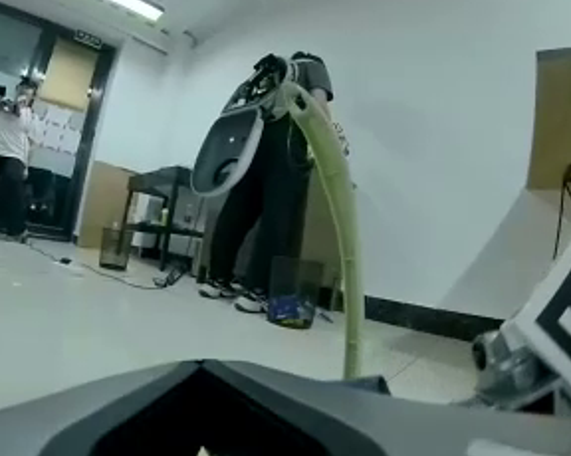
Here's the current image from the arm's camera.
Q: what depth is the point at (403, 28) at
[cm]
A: 170.7 cm
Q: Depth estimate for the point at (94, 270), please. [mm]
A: 1375 mm
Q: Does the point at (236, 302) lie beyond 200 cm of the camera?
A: no
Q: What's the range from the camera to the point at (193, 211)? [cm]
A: 232.6 cm
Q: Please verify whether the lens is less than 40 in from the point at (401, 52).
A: no
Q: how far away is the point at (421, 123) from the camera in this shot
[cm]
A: 160.1 cm
